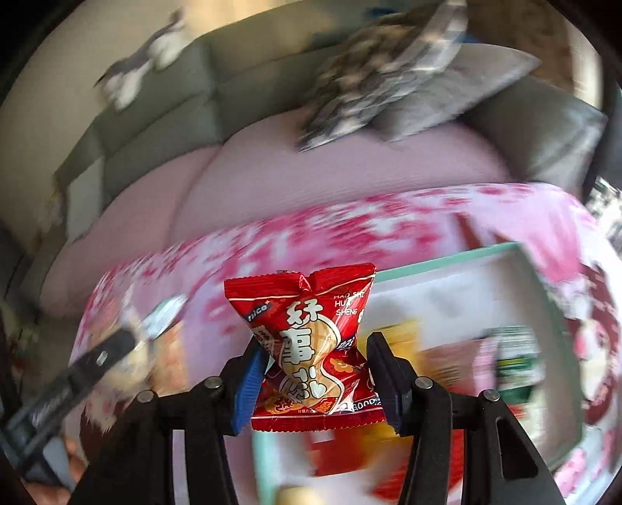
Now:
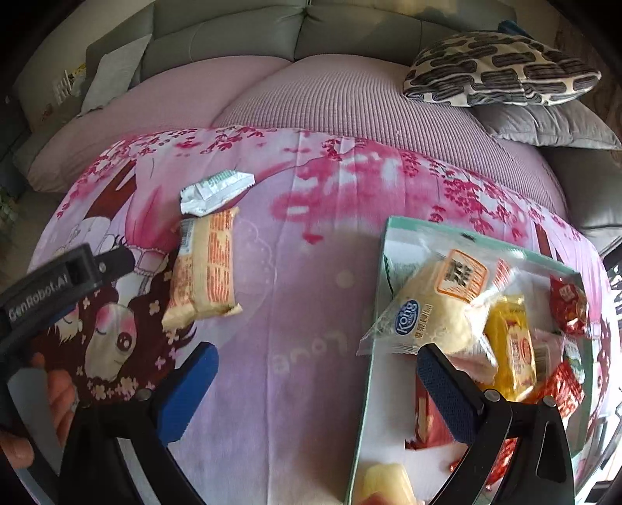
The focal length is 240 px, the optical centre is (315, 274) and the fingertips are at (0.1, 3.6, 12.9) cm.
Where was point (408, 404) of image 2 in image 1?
[302, 442]
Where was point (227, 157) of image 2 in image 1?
[171, 279]
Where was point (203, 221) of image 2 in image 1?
[158, 341]
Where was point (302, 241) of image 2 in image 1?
[222, 334]
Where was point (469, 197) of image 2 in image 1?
[359, 232]
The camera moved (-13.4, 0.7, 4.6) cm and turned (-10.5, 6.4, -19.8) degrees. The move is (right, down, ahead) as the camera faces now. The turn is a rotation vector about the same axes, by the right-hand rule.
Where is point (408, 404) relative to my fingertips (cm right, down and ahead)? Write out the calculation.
Match in image 1: (302, 442)
Lens distortion: too large to triangulate
Depth by eye ≈ 14.3 cm
Right of the camera ≈ 6.7 cm
Down from the camera ≈ 9.3 cm
From the fingertips = (right, down, depth) − fingertips = (6.7, 9.3, 14.3) − (0.1, 3.6, 12.9) = (6.6, 5.7, 1.4) cm
Between the fingers? no
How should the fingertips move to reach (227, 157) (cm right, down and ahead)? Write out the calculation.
Match in image 1: (171, 279)
Lens distortion: too large to triangulate
Depth by eye ≈ 24.9 cm
Right of the camera ≈ -10.6 cm
Down from the camera ≈ -14.0 cm
From the fingertips = (right, down, depth) − fingertips = (-10.6, -14.0, 24.9) − (0.1, 3.6, 12.9) = (-10.7, -17.6, 12.0) cm
Between the fingers? no
